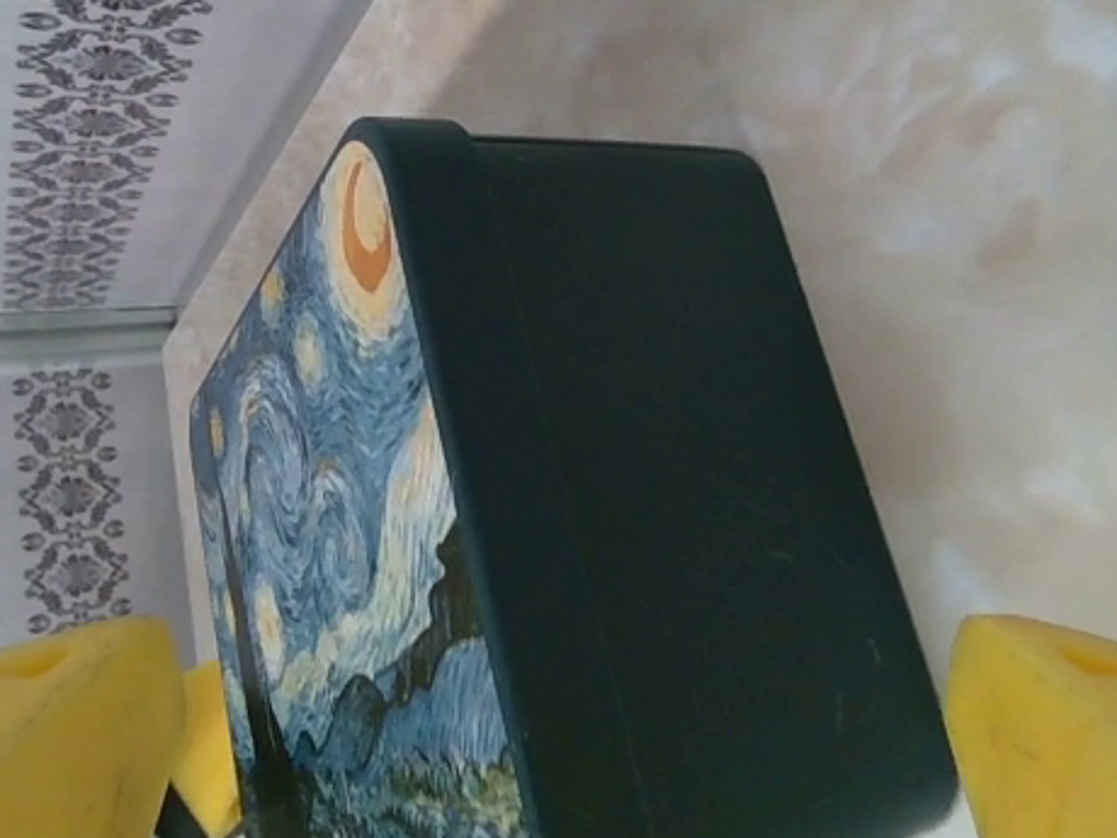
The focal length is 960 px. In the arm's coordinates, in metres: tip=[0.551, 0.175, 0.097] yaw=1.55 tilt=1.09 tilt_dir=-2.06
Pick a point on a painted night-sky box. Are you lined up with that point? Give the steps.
Painted night-sky box: pixel (372, 751)
Going straight down, the gripper lands at: (1058, 536)
Offset right in the picture ≈ -0.073 m
Offset up in the picture ≈ -0.044 m
Picture right, in the arm's axes = (cos(yaw), sin(yaw)) = (cos(1.55), sin(1.55)) = (0.021, 1.000)
Picture up, in the arm's axes = (-sin(yaw), cos(yaw)) = (-1.000, 0.021)
Move = offset right × picture right + offset up × picture up = -0.073 × (0.021, 1.000) + (-0.044) × (-1.000, 0.021) = (0.042, -0.074) m
New position = tip + move = (0.551, 0.175) + (0.042, -0.074) = (0.593, 0.101) m
Length of the move = √(0.042² + (-0.074)²) = 0.085 m
Lined up (within 0.02 m)? 0.085 ≥ 0.02, so no
